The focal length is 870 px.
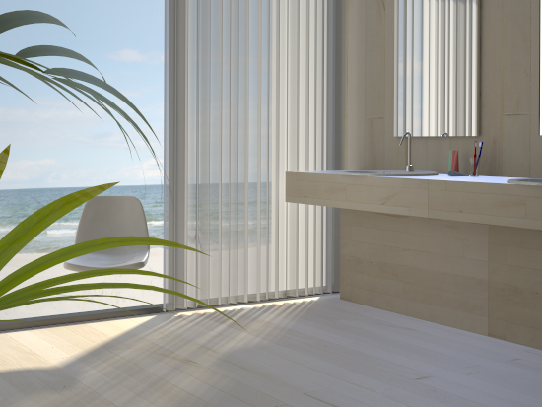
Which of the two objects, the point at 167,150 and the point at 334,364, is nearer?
the point at 334,364

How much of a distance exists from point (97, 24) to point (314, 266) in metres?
10.5

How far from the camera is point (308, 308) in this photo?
16.4 feet

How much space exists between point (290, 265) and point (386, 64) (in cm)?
132

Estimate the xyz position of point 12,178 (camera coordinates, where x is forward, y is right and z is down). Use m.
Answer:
(14.35, -4.21, -0.41)

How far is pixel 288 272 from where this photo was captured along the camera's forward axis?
523cm

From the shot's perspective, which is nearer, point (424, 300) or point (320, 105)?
point (424, 300)

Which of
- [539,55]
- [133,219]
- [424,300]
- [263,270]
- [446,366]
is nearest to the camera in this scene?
[446,366]

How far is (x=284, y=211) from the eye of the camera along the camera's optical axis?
5124 mm

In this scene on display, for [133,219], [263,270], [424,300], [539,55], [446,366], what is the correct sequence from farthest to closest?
1. [263,270]
2. [424,300]
3. [133,219]
4. [539,55]
5. [446,366]

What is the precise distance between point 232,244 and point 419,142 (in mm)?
1202

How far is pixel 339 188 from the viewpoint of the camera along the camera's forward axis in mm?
4594

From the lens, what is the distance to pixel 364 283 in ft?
16.7

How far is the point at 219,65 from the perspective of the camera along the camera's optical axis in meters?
4.83

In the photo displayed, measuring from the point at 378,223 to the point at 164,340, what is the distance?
1.45 m

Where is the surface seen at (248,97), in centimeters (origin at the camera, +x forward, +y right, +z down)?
(499, -13, -61)

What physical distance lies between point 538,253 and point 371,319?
1.06 meters

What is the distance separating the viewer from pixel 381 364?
3.76 metres

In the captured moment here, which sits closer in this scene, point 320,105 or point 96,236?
point 96,236

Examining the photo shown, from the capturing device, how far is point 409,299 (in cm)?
476

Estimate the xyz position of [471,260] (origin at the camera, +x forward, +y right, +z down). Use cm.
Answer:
(435, 100, 28)

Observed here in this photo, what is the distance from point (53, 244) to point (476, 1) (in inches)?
449

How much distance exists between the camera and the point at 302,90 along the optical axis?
5164mm
